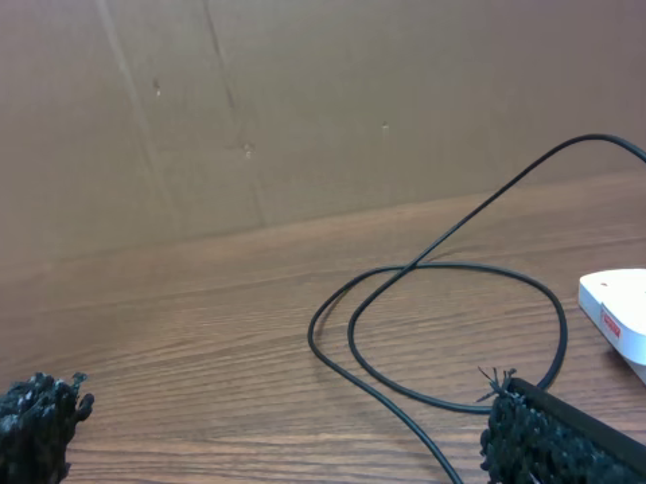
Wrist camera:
- depth from camera for point (498, 32)
- Approximately 52.2cm.
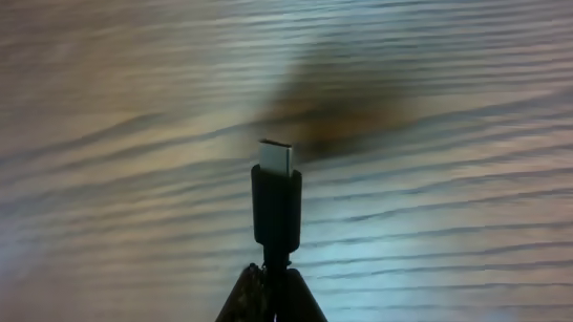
- depth from camera for point (451, 183)
- Approximately 13.1cm.
